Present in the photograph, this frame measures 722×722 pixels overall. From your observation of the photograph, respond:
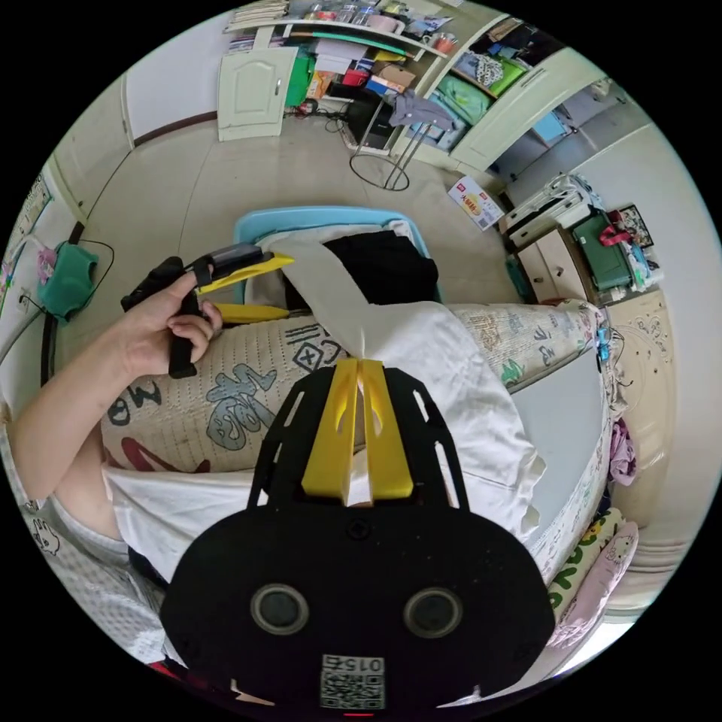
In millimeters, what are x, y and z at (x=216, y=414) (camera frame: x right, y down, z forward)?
(-166, 55, 218)

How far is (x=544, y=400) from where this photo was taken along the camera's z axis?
45.9cm

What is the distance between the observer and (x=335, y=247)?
0.53m

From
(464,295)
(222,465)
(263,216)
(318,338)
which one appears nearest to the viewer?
(222,465)

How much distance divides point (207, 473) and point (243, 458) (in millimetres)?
47

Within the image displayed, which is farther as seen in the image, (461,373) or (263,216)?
(263,216)

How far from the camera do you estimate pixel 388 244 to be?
0.59 metres

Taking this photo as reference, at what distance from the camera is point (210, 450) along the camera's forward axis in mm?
207

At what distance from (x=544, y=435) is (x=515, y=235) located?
1.96 m

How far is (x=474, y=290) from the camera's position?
1277mm

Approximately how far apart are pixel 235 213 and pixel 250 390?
118.9 centimetres

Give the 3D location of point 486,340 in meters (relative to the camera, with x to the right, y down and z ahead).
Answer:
(0.286, -0.060, 0.420)

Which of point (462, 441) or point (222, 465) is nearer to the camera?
point (222, 465)

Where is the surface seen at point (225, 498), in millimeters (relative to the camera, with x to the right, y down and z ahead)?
(-146, 143, 182)

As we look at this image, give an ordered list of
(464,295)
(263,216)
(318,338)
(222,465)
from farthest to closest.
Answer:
(464,295)
(263,216)
(318,338)
(222,465)

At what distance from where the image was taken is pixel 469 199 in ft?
4.46

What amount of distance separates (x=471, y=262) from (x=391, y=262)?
3.840 ft

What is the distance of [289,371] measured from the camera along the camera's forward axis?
0.845 ft

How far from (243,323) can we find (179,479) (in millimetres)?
224

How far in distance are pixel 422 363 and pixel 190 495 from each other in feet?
1.17

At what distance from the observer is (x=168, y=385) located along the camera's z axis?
0.676 feet

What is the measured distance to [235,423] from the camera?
0.730ft

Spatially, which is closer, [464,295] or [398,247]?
[398,247]
